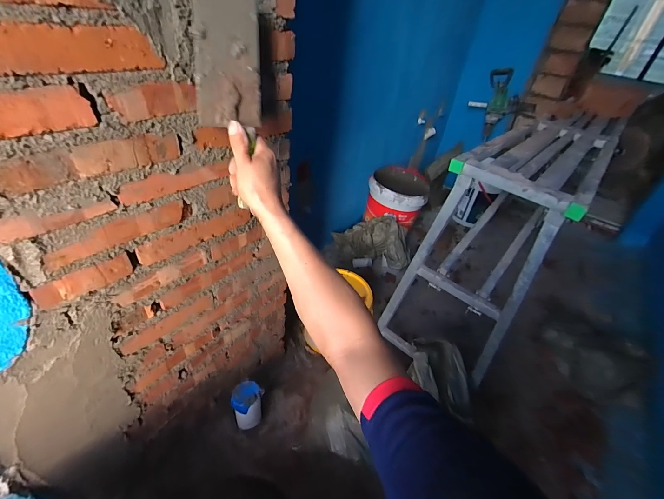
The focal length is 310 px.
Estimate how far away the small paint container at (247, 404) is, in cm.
91.4
